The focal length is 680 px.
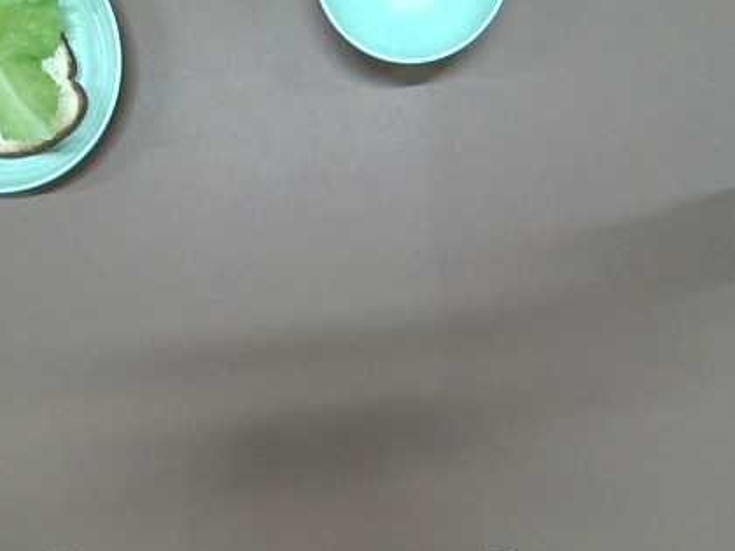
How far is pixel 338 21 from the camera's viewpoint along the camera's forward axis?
486 millimetres

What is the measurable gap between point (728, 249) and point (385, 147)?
29.1cm

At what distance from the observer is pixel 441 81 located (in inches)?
21.02

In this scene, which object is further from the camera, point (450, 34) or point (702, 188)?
point (702, 188)

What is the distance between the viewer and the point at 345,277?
1.792ft

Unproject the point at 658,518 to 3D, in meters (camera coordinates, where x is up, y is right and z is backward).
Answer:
(-0.212, 0.253, -0.591)

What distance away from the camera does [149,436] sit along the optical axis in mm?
550

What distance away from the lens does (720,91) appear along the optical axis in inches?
21.67

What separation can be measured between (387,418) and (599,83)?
0.314 m

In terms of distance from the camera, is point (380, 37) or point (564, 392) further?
point (564, 392)

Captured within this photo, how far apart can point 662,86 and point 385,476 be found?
1.255 ft

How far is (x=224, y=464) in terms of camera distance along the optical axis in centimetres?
55.8

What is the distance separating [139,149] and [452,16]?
10.08 inches

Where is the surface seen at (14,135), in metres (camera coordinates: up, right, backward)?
(0.102, -0.256, -0.482)

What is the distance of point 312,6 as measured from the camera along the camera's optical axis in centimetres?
52.0

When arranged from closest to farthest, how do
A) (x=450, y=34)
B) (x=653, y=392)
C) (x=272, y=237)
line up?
(x=450, y=34) < (x=272, y=237) < (x=653, y=392)

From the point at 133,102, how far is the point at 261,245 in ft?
0.481

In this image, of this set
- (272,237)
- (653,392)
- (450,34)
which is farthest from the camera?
(653,392)

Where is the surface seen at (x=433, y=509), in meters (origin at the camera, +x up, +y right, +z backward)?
(-0.202, 0.056, -0.575)

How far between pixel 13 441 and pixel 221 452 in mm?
175

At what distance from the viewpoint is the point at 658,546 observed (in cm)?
59.5

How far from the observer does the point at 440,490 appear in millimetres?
574
